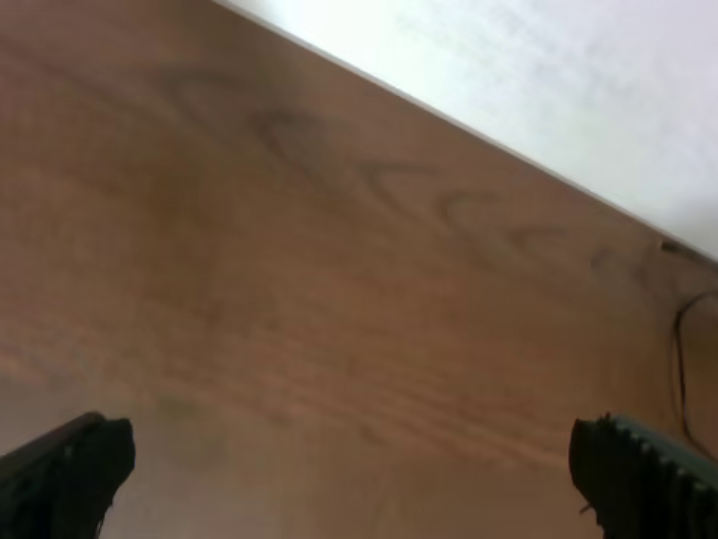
[request] Say the depth of the spot at 413,439. Measure in inches.
[reply] 17.7 inches
[request] Nearer to camera: the spot at 3,184, or the spot at 507,361?
[reply] the spot at 3,184
[request] Compute the depth of the spot at 335,141 in camera coordinates. Measure in inches.
[reply] 18.6 inches
